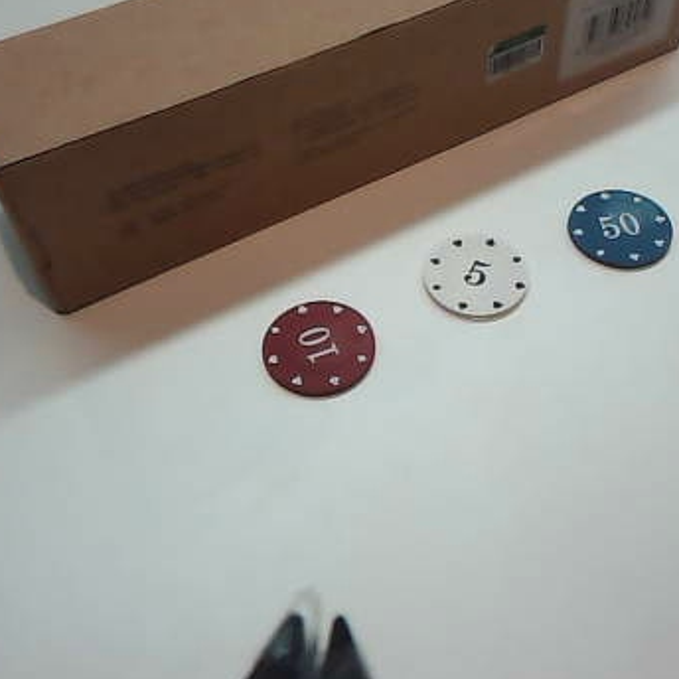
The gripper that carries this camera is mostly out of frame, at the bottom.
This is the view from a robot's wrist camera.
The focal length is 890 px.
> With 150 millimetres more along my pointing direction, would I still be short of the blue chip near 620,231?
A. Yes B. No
A
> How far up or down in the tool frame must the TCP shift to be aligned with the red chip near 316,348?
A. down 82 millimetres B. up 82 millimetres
A
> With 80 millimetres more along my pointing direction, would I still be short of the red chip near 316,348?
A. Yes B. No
A
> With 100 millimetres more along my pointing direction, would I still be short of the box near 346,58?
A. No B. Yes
B
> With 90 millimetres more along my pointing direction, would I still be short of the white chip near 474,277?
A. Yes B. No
A
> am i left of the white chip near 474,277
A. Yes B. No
A
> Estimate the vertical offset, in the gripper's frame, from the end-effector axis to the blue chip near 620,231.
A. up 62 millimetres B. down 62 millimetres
B
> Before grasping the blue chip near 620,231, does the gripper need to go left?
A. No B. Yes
A
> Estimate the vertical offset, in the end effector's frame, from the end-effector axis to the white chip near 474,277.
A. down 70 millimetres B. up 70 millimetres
A
